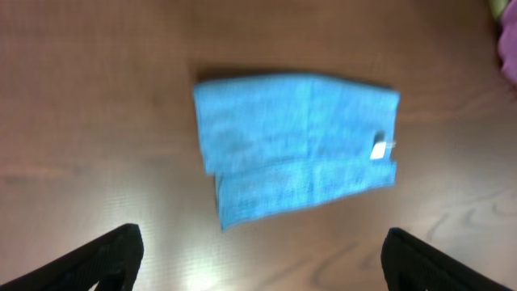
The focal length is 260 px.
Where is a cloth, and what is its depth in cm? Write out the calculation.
Pixel: (292, 126)
Edges: (293, 74), (309, 206)
Apparent size = √((309 - 293)² + (206 - 74)²) = 133 px
True size ≈ 18.7 cm
Depth = focal length × true size / apparent size = 260 × 18.7 / 133 = 36.6 cm
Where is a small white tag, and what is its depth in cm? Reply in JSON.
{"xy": [380, 146], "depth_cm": 39.1}
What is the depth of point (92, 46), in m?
0.278
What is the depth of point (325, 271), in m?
0.413
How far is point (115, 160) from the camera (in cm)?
30.0
